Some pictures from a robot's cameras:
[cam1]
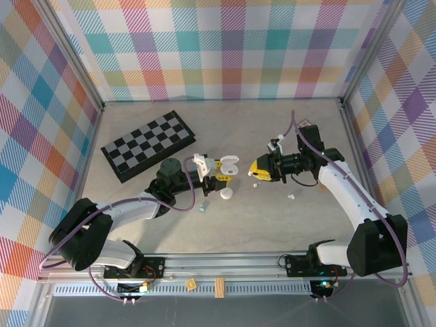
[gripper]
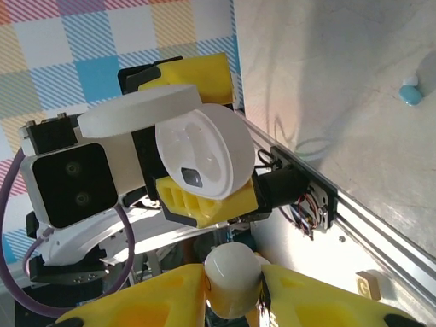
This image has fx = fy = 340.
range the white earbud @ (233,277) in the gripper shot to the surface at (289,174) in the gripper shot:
486 millimetres.
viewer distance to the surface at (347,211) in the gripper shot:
460 millimetres.
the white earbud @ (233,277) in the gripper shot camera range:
82 millimetres.
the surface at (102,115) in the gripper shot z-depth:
111 millimetres.
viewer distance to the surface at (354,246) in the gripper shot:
461 millimetres.
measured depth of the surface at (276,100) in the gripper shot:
592 millimetres.
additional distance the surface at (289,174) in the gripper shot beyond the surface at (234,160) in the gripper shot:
431 millimetres.
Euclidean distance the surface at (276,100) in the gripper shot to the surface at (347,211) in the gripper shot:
233 millimetres.
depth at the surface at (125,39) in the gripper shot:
700 millimetres.
